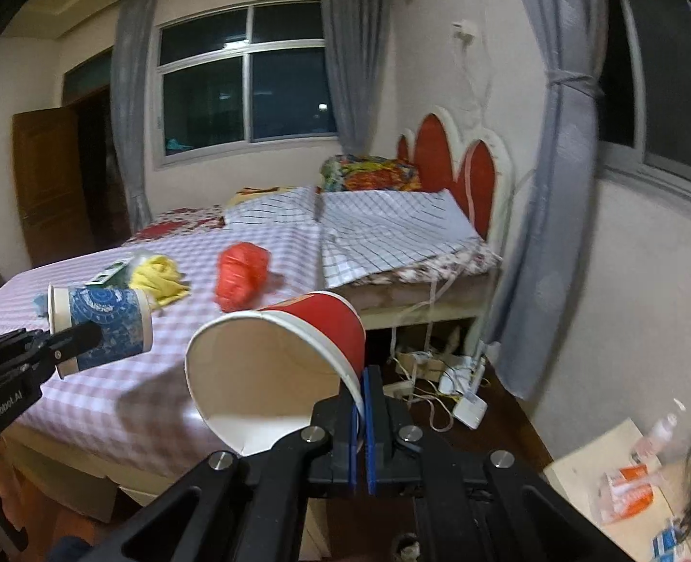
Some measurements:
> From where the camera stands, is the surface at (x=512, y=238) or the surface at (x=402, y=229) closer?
The surface at (x=512, y=238).
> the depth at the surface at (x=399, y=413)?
3.4 inches.
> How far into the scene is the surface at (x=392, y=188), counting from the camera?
64.6 inches.
